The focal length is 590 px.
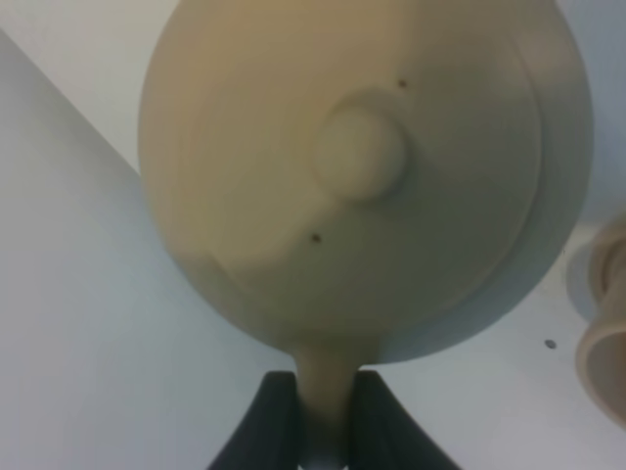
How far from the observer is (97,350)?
41.7cm

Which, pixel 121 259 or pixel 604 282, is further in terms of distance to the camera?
pixel 121 259

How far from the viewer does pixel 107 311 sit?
0.423 m

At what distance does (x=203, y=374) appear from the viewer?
457mm

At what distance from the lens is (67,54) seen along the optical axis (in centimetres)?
39.2

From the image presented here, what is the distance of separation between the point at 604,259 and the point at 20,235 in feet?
1.147

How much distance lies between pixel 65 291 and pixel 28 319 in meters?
0.028

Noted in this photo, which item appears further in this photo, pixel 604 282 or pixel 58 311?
pixel 58 311

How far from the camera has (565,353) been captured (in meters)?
0.300

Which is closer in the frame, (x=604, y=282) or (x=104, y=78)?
(x=604, y=282)

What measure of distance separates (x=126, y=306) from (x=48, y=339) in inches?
2.15

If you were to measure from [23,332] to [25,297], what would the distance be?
23 millimetres

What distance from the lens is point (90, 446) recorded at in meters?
0.412

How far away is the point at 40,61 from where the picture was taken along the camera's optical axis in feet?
1.355

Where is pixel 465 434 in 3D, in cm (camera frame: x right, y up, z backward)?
(10.5, -13.9, -41.2)

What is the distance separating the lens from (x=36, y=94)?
412 millimetres

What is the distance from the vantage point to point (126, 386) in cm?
42.6

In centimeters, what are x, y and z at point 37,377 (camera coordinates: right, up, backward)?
(-18.2, -9.6, -39.9)

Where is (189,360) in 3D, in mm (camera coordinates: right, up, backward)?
(-93, -97, -452)

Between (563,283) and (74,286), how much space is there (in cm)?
31.3

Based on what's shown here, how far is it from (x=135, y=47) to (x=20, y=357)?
21.4 cm
